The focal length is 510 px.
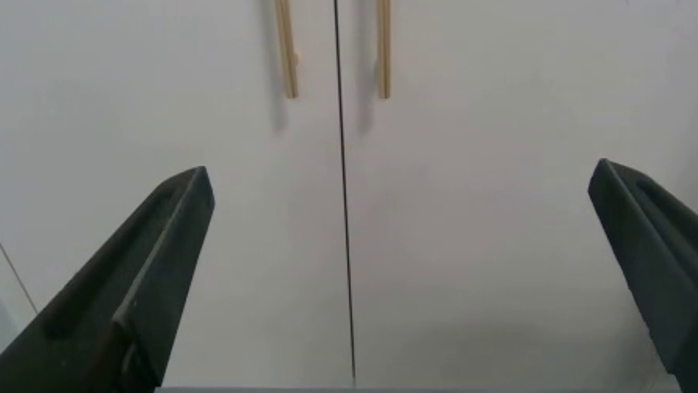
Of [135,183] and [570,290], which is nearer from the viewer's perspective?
[135,183]

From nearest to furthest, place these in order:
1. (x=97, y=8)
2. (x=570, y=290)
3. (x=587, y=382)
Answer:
(x=97, y=8) → (x=570, y=290) → (x=587, y=382)

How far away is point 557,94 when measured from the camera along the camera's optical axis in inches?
17.58

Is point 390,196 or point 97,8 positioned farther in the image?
point 390,196

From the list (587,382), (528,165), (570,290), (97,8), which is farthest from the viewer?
(587,382)

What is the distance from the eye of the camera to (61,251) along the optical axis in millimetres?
549

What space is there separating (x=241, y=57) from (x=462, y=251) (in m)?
0.299

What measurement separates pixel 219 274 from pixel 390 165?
0.230 m

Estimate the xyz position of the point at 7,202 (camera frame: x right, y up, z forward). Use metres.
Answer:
(-0.339, -0.006, 0.515)

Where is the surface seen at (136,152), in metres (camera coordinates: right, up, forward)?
(-0.197, 0.041, 0.481)

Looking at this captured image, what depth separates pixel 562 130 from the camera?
0.467 metres

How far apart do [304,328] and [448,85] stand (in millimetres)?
342

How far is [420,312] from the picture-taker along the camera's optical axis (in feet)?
1.980

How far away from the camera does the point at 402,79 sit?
1.439 feet

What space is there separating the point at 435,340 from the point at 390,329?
0.062 metres

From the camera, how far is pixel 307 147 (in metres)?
0.476

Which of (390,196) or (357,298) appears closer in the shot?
(390,196)

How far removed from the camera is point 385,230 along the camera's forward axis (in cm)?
53.3

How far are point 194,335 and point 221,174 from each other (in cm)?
24.4

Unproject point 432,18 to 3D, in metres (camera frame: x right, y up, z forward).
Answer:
(0.067, 0.142, 0.409)

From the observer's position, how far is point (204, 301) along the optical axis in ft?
1.946

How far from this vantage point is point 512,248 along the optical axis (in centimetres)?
54.7

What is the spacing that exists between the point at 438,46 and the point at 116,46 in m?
0.264
